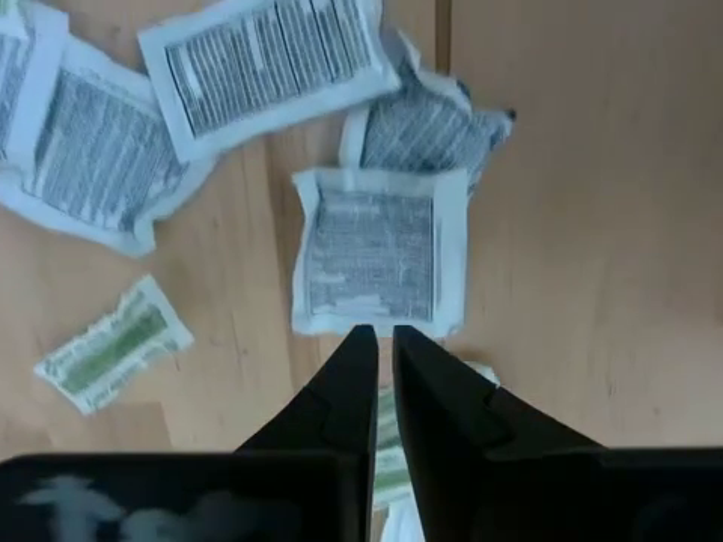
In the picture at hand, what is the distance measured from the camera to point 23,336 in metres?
0.158

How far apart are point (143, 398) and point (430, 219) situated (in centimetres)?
11.5

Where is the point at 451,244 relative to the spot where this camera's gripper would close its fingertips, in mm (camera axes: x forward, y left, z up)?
(26, -18, 26)

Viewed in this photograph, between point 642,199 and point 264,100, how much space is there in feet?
0.338

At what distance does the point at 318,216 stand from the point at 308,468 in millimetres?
105

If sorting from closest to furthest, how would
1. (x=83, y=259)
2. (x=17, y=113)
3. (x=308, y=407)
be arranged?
1. (x=308, y=407)
2. (x=17, y=113)
3. (x=83, y=259)

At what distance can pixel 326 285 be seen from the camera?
14.3 cm

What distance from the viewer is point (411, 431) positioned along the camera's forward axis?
0.089 metres

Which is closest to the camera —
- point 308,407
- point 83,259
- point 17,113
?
point 308,407

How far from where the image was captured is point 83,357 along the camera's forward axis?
15.9 cm

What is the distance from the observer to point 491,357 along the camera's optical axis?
0.155 m

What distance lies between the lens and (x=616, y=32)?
0.118m

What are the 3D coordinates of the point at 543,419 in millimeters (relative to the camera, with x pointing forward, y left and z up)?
(66, -24, -20)

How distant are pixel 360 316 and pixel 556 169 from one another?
2.66 inches

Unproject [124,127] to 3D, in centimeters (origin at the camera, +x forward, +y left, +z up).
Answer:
(12.2, 6.0, 3.7)

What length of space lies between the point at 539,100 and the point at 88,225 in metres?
0.126

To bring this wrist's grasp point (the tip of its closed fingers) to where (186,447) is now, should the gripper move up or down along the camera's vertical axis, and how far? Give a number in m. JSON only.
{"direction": "down", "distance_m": 0.046}

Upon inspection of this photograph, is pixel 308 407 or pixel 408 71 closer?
pixel 308 407

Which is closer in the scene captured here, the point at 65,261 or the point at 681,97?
the point at 681,97

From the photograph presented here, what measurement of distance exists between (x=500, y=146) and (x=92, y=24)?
0.107m

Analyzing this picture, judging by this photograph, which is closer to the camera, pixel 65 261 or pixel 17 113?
pixel 17 113

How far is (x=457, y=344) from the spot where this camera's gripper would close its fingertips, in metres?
0.049

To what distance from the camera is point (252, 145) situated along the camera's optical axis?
130mm

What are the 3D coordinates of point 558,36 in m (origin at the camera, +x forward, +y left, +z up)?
(0.118, -0.047, 0.056)

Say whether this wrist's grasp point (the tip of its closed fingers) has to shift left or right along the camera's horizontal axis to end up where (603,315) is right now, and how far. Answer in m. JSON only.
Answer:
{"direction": "right", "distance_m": 0.065}

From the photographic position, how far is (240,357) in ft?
0.518

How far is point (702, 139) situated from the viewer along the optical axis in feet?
0.416
